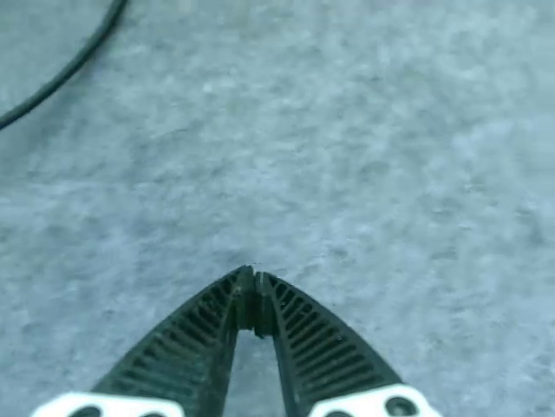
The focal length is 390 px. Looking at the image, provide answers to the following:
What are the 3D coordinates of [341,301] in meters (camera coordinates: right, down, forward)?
(0.017, 0.030, 0.128)

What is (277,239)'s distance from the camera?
0.133 metres

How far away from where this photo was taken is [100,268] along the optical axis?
0.137 metres

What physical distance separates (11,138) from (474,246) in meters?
0.169

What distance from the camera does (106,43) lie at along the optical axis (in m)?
0.148

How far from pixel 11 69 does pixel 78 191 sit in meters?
0.057

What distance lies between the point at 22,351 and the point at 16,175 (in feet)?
0.207

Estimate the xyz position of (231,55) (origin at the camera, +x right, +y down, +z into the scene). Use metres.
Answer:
(-0.020, -0.056, 0.143)

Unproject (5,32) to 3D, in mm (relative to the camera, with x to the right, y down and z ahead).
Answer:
(-112, -70, 153)

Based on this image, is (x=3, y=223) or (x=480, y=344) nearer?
(x=480, y=344)

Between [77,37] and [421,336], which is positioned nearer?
[421,336]

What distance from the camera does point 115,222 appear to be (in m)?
0.139

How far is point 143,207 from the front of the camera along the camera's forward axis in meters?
0.139

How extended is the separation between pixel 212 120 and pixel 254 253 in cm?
5.0

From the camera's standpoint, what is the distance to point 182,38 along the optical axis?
14.6cm

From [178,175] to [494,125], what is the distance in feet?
0.359

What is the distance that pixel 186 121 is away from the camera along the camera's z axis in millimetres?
141

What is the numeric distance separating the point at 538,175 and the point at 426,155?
0.036 meters

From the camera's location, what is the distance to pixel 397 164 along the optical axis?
133 millimetres

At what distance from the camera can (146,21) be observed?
0.486 ft
